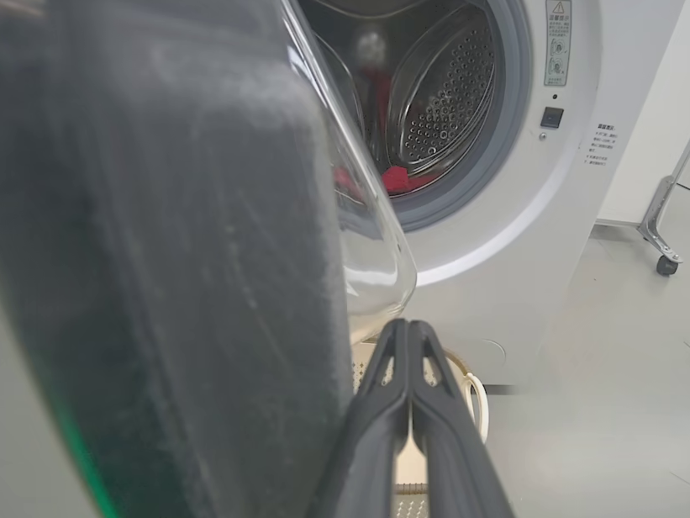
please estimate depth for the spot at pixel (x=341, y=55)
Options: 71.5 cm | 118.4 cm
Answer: 71.5 cm
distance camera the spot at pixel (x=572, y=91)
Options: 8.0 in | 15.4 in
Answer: 15.4 in
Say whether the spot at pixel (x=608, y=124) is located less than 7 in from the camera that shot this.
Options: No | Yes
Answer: No
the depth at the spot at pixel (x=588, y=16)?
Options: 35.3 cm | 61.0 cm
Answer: 35.3 cm
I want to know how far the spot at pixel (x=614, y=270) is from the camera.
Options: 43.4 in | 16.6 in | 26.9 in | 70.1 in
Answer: 43.4 in
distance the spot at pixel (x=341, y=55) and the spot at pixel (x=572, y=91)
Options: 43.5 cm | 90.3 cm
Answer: 43.5 cm
